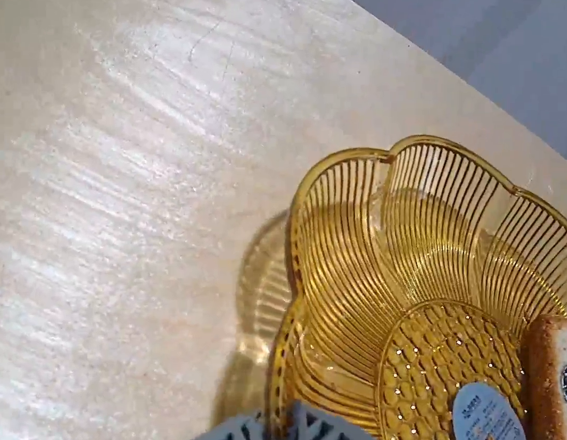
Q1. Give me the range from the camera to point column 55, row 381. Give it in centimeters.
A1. approximately 11.1 centimeters

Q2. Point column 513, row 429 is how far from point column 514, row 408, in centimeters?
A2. approximately 0.9 centimeters

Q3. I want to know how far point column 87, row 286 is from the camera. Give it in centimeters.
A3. approximately 12.9 centimeters

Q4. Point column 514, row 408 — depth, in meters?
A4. approximately 0.167 meters

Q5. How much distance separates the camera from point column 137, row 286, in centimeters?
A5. approximately 13.6 centimeters

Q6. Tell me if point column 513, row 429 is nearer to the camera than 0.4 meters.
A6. yes

